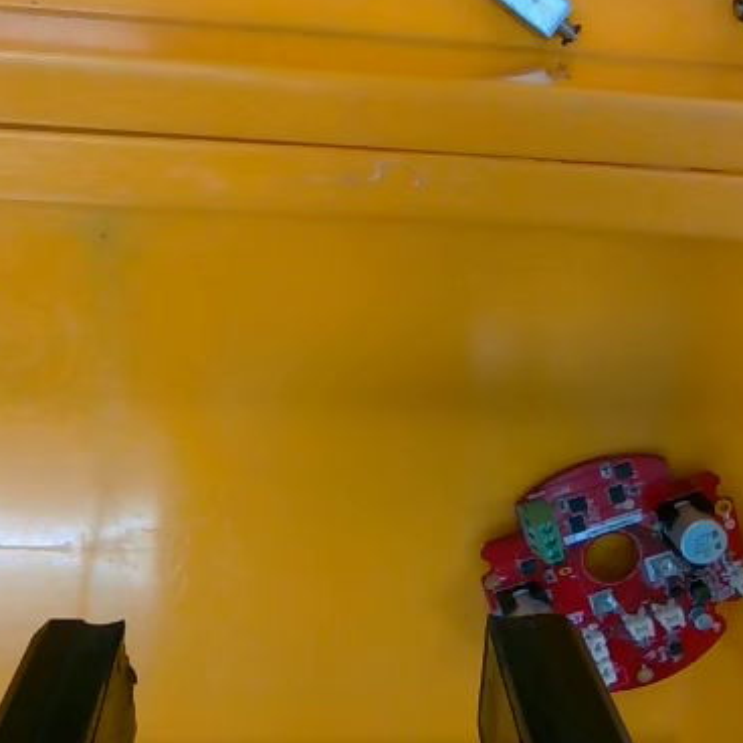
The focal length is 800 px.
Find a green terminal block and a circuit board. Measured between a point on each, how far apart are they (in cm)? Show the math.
Green terminal block: pixel (542, 529), depth ≈ 26.8 cm
Circuit board: pixel (647, 570), depth ≈ 27.4 cm
Difference across the image ≈ 4.2 cm
Depth difference = 27.4 − 26.8 = 0.6 cm
Straight-line distance = √(difference across the image² + depth difference²) = √(4.2² + 0.6²) = 4.2 cm
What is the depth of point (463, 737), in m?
0.313
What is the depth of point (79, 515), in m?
0.267
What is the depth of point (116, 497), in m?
0.266
